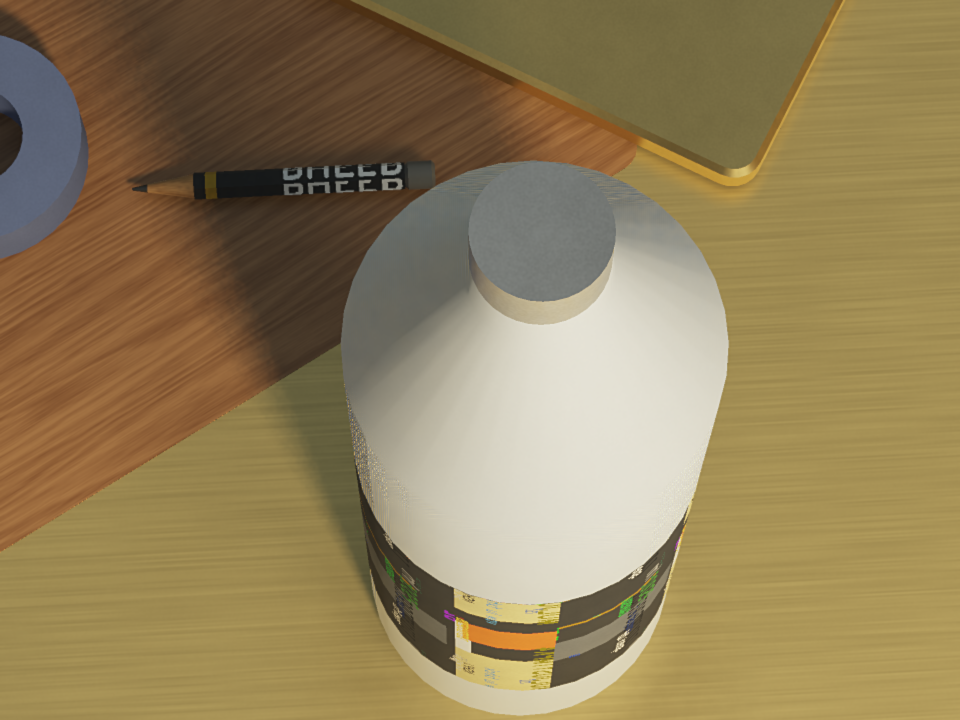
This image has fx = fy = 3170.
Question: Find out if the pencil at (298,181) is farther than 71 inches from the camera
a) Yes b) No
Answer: b

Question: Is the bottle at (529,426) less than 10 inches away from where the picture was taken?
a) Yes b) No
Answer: b

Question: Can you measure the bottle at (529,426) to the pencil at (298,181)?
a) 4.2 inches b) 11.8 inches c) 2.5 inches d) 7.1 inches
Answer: b

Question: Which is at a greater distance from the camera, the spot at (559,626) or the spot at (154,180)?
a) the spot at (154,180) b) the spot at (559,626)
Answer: a

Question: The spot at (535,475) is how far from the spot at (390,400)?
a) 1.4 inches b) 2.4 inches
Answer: a

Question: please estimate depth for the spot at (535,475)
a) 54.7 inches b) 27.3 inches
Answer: b

